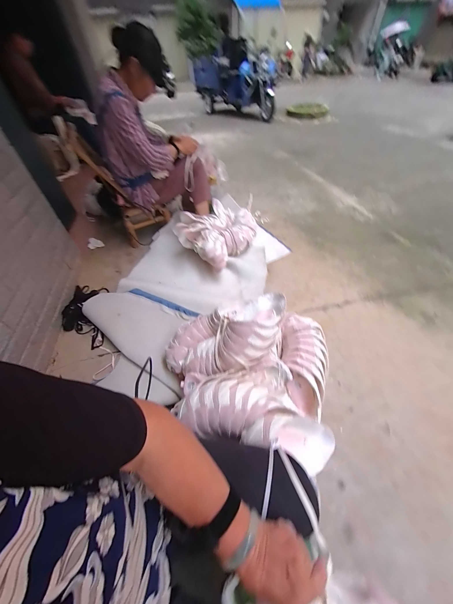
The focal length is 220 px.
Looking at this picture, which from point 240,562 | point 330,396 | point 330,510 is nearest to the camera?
point 240,562

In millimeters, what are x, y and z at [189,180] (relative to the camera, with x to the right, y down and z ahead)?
(-219, -712, 1295)

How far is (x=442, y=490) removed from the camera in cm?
63.9

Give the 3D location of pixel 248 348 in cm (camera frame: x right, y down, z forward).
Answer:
(6.6, 13.8, 65.6)

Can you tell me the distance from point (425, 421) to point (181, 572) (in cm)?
86.9

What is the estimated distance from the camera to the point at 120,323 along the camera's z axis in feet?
3.344

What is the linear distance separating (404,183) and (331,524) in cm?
262.5

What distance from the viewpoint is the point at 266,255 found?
1.382 meters

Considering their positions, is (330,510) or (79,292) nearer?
(330,510)

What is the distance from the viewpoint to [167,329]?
1.046 metres

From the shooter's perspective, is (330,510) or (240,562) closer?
(240,562)

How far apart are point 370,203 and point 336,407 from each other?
1815 millimetres

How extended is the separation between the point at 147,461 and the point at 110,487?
0.148 ft

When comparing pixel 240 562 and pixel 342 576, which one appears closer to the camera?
pixel 240 562

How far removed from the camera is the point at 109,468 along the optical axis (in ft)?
0.754

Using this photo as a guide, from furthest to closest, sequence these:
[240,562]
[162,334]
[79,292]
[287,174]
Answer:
1. [287,174]
2. [79,292]
3. [162,334]
4. [240,562]

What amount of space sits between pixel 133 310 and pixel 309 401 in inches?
32.70

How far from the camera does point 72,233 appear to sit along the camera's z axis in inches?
65.55

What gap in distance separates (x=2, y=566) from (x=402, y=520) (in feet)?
2.979

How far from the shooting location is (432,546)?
1.897ft

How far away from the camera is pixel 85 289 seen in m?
1.198

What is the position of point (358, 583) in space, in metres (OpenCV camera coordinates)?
(0.186, 0.398, 0.312)

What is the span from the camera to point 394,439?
2.388 ft
